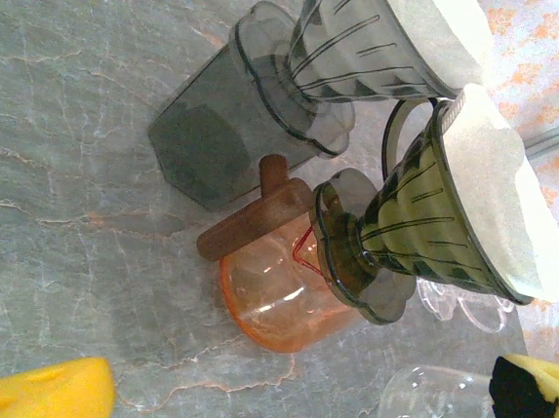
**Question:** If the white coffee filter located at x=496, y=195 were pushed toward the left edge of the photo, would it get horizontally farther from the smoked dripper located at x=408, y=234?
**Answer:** No

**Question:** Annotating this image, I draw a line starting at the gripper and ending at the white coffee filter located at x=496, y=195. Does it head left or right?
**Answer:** Right

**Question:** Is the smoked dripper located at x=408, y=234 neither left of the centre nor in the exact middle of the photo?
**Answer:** Yes

